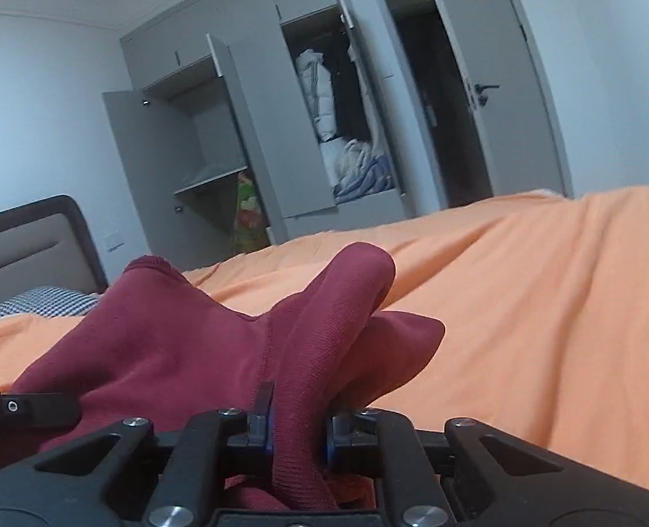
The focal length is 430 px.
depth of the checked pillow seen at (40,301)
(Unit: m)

The camera is 1.448 meters from the checked pillow seen at (40,301).

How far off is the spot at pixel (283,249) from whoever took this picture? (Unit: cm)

The camera is 166.2 centimeters from the spot at pixel (283,249).

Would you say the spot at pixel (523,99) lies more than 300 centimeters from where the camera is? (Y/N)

N

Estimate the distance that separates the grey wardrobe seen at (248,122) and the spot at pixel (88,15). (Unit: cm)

They're about 159.2 centimeters apart.

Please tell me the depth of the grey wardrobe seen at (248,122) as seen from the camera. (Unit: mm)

The grey wardrobe seen at (248,122) sits about 2697 millimeters away.

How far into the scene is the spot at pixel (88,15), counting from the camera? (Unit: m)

Depth: 2.474 meters.

